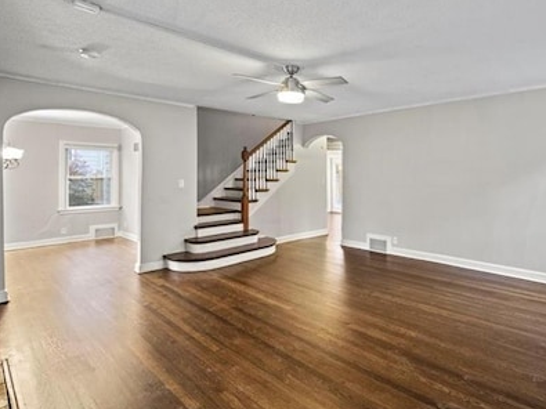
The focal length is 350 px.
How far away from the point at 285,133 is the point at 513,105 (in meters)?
4.54

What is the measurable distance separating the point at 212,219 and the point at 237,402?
4.56 meters

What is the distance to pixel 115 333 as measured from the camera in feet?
11.8

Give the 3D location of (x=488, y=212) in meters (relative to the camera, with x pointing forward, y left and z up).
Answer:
(4.51, -3.12, -0.11)

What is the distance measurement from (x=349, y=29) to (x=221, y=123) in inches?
228

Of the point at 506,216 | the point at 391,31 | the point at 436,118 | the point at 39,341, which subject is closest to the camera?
the point at 391,31

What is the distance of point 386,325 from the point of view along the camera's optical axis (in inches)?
128

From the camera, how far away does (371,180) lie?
20.4 ft

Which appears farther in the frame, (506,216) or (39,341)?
(506,216)

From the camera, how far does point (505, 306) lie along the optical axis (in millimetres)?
3436

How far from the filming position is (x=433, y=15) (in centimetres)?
226

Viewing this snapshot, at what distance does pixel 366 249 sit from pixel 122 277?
3.95m

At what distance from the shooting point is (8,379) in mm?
2980

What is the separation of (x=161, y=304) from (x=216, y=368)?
1650 millimetres

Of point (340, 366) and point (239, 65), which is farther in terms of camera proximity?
point (239, 65)

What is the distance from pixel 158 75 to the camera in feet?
14.0

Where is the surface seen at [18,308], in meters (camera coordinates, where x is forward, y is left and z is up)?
(4.49, 2.66, -1.10)

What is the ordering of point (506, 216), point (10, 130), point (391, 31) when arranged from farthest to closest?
1. point (10, 130)
2. point (506, 216)
3. point (391, 31)

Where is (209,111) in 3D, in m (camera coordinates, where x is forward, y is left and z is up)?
(7.80, 1.28, 2.06)

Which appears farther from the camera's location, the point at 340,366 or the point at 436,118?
the point at 436,118

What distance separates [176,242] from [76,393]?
3381 mm

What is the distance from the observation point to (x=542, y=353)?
2508 millimetres

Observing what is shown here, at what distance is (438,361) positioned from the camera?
8.42ft
